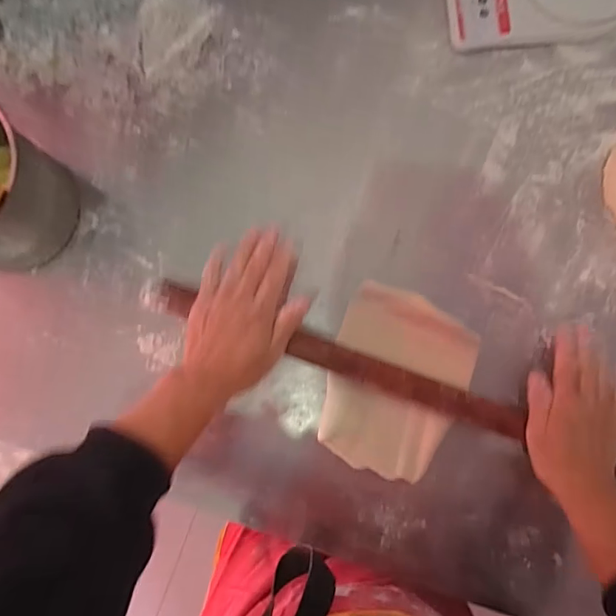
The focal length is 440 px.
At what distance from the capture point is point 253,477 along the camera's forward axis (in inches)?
17.82

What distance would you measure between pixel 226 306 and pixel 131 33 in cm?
34.9

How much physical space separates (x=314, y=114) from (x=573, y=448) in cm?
43.2

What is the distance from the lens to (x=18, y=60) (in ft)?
1.771

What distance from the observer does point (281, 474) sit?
45.4cm

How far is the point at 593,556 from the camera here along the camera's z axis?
0.336m

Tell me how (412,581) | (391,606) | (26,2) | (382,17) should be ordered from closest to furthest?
(391,606) < (412,581) < (382,17) < (26,2)

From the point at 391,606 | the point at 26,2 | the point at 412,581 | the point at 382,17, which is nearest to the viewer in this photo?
the point at 391,606

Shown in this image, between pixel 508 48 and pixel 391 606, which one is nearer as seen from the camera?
pixel 391 606

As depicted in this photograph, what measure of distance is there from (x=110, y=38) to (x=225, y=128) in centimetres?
16.9

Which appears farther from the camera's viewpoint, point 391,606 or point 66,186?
point 66,186

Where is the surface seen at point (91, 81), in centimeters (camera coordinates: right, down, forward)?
(-23.3, -24.9, 52.9)

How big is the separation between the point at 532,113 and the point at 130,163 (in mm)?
449

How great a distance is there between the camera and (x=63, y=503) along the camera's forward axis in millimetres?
299

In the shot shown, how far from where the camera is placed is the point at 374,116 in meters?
0.491

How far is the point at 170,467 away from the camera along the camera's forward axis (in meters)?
0.351

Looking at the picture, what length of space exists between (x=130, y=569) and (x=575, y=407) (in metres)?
0.386

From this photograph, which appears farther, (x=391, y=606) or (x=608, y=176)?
(x=608, y=176)

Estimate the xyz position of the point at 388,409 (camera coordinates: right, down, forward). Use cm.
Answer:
(8.3, 10.4, 44.1)

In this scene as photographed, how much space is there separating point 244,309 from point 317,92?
26.8cm

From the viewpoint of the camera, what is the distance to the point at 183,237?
0.490 meters

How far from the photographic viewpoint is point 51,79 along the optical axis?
53.6 cm

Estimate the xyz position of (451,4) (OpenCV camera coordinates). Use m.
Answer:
(0.163, -0.339, 0.483)
